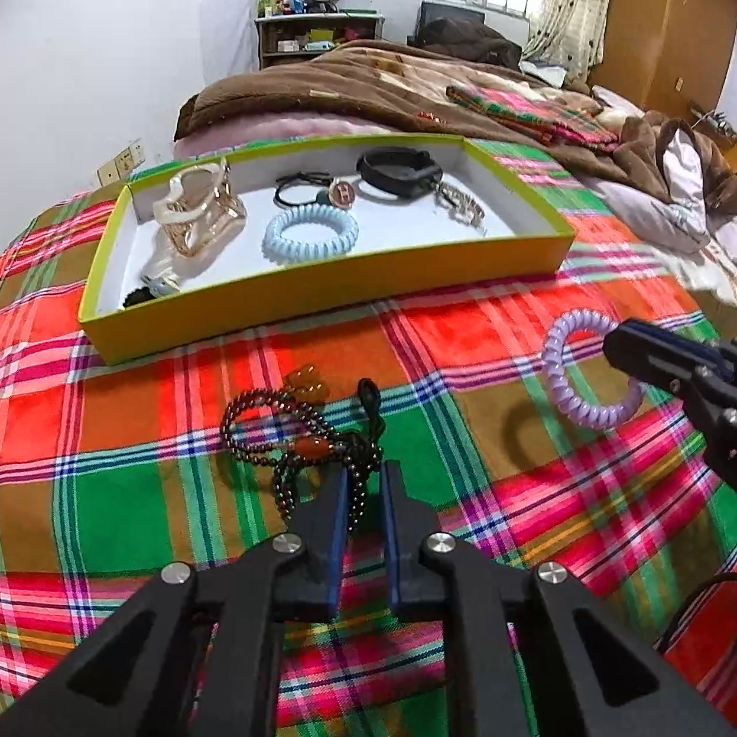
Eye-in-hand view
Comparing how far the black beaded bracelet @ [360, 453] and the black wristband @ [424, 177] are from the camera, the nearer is the black beaded bracelet.
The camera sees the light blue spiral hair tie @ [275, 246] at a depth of 7.5 inches.
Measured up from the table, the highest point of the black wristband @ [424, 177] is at 0.8 inches.
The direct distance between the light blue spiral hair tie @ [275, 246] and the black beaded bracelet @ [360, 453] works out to 5.1 inches.
